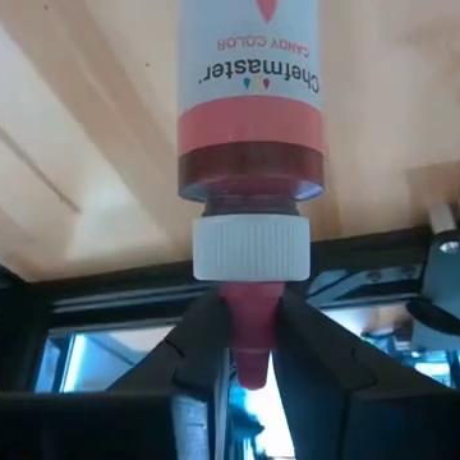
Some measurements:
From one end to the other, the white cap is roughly 2.7 cm.
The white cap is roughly 1.5 cm across.
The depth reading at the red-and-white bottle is 8.8 cm.
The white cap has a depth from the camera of 8.9 cm.
